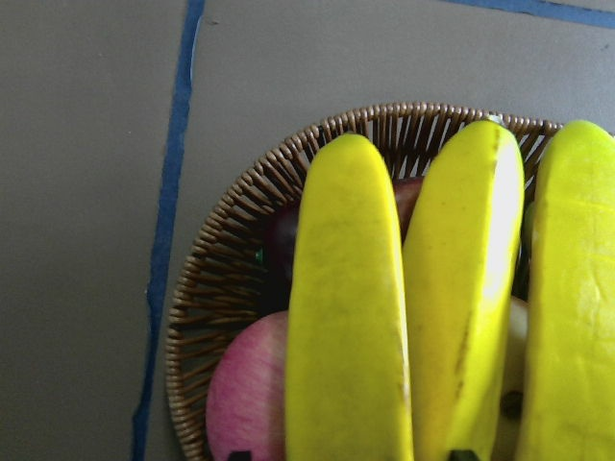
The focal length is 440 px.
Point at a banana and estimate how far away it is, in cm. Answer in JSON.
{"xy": [347, 410], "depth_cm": 13.2}
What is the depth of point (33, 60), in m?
0.24
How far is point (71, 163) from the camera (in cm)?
24.0
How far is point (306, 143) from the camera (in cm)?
20.5
